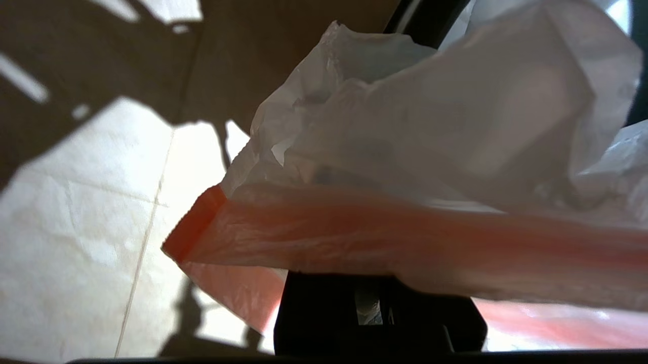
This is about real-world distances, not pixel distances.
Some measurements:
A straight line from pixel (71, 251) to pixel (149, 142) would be 17 cm long.
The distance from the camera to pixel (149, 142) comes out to 34 cm.
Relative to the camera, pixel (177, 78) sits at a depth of 32 cm.
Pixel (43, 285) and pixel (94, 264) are 7 cm apart.
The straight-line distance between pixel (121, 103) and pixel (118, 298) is 26 cm.
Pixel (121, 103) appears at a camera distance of 32 cm.
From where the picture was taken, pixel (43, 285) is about 40 cm away.
